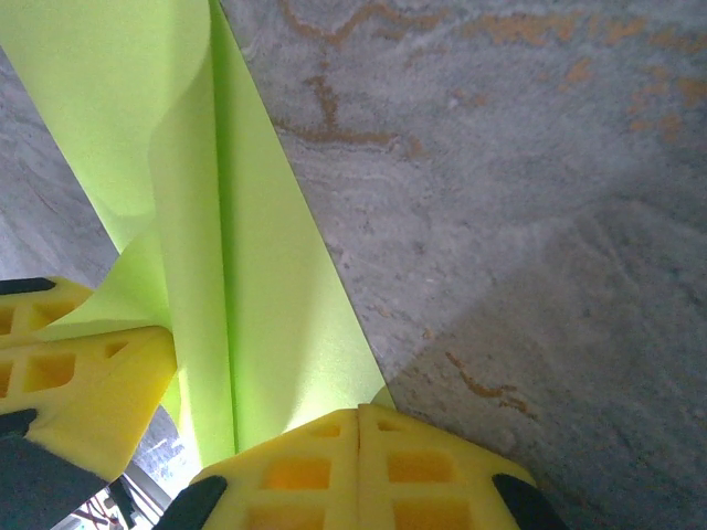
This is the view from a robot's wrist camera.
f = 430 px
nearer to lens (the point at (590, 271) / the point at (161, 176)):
The point at (590, 271)
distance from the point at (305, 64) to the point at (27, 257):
29 cm
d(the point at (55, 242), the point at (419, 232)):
22 cm
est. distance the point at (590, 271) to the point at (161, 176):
9 cm
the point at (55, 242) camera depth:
21 cm
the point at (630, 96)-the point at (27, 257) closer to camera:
The point at (630, 96)
